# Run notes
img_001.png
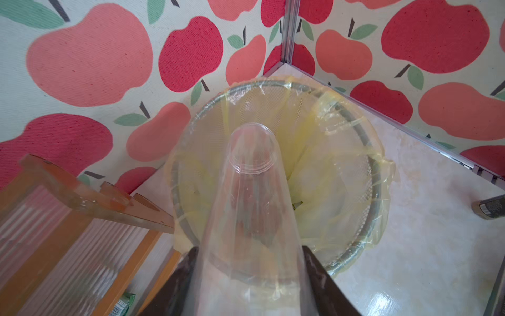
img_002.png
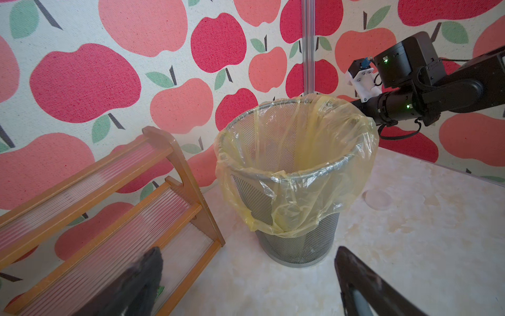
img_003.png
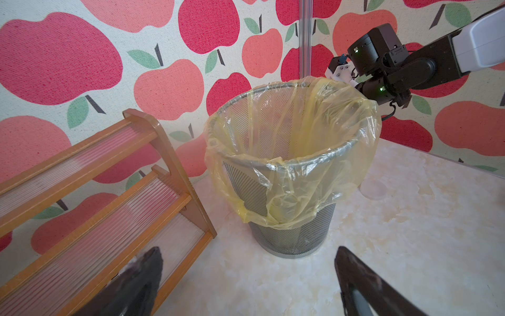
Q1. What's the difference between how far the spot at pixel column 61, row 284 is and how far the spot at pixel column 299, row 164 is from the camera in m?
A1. 0.08

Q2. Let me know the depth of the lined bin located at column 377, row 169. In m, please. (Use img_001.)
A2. 0.18

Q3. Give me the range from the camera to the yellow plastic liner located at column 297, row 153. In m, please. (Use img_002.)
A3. 0.43

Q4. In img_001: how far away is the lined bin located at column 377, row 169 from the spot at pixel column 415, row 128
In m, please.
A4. 0.54

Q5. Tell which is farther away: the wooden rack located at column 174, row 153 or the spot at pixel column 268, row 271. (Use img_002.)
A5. spot at pixel column 268, row 271

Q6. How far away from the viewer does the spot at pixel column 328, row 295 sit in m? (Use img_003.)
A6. 0.31

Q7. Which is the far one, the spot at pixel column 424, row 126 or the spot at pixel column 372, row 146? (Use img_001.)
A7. spot at pixel column 424, row 126

